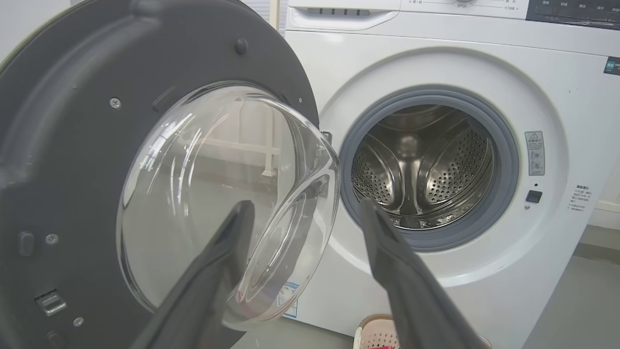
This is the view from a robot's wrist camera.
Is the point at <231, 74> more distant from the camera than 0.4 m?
No.
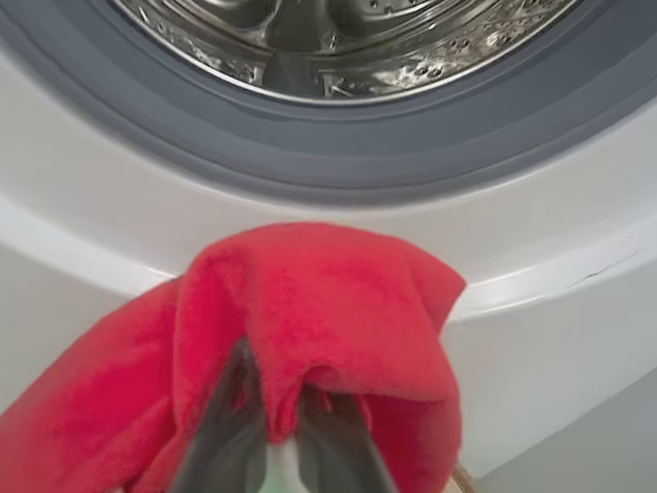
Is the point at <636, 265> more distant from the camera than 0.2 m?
Yes.
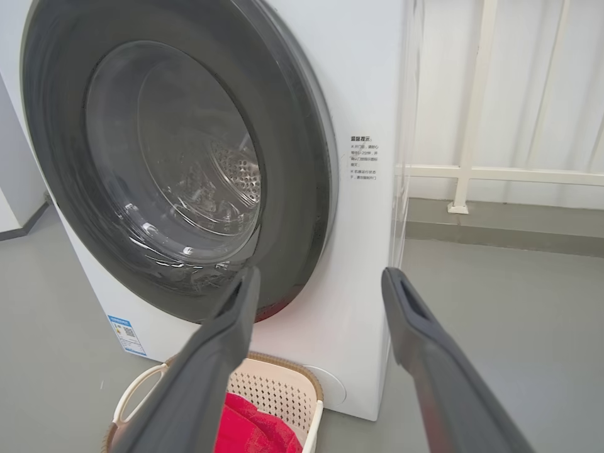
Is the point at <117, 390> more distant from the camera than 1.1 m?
No.
